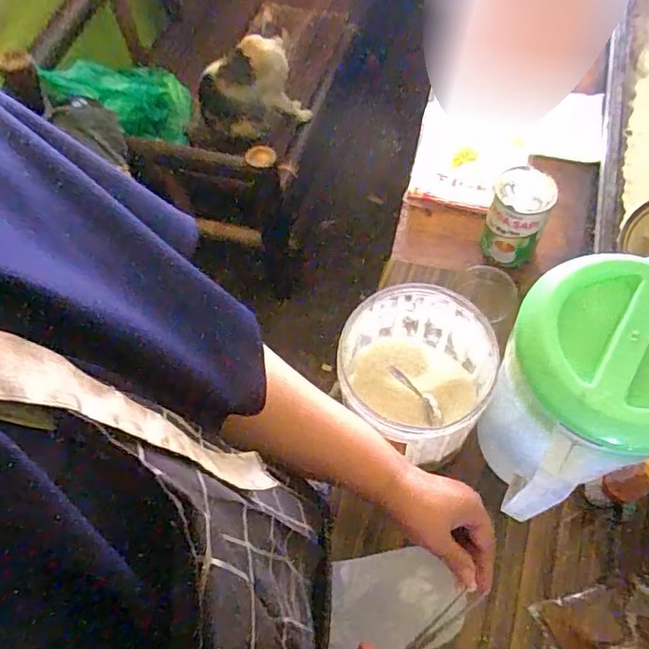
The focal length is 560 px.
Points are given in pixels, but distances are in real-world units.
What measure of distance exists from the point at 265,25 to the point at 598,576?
150.5 centimetres

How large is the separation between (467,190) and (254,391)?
0.54 metres

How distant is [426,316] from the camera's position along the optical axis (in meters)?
0.56

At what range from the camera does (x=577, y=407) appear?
0.35 m

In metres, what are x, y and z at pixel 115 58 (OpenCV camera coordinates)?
(-0.505, -0.650, 1.542)

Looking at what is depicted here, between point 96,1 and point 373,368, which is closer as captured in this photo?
point 373,368

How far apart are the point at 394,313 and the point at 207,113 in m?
1.16

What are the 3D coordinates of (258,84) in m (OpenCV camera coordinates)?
(-0.145, -0.560, 1.422)

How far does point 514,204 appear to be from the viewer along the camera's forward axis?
0.63 m

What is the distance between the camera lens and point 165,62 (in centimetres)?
154.9

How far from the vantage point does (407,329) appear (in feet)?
1.90

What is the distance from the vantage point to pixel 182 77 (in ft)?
5.05

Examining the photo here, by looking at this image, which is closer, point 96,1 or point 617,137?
point 617,137

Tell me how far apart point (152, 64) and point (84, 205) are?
4.795 ft

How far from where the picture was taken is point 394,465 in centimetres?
42.8

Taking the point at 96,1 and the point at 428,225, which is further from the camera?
the point at 96,1

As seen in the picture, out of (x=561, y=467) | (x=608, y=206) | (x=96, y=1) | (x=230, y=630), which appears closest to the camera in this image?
(x=230, y=630)

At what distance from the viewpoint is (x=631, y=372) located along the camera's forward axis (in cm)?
35.1

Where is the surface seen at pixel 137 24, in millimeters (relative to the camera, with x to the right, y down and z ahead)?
(-446, -730, 1530)

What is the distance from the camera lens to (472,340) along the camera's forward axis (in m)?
0.54

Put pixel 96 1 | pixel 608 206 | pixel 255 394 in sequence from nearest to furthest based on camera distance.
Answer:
pixel 255 394, pixel 608 206, pixel 96 1

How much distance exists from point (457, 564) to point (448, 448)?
11.8 centimetres

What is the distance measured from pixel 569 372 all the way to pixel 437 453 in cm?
18.9
